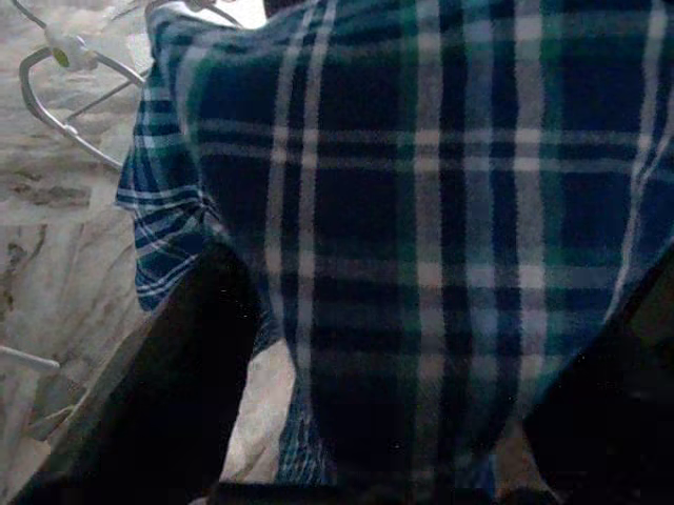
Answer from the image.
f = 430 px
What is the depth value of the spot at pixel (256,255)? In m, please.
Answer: Estimated at 0.064m.
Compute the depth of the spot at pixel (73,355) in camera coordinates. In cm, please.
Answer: About 77.0cm from the camera.
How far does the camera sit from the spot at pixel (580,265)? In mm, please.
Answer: 61mm, roughly.
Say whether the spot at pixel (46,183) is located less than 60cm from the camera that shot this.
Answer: Nope
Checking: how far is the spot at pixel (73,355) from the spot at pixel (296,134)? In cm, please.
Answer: I get 87.8cm.
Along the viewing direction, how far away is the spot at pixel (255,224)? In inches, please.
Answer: Roughly 2.5in.
